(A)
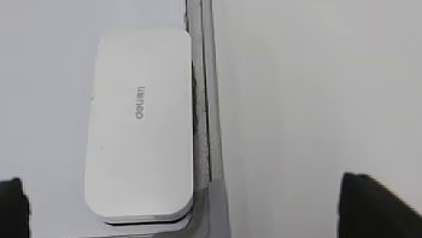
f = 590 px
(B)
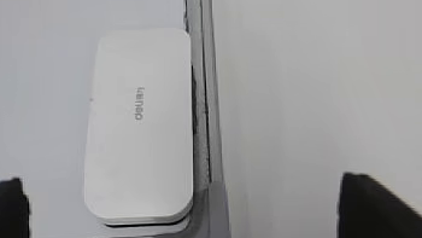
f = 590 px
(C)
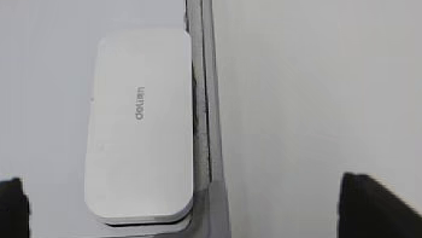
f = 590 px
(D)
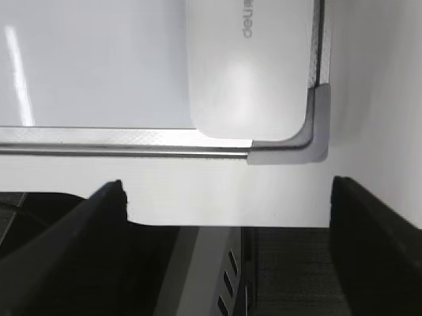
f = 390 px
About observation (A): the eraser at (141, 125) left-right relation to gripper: left
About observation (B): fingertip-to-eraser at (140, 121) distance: 23.2 centimetres
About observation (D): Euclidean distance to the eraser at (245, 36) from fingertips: 11.5 centimetres
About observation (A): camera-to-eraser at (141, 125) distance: 35.1 centimetres
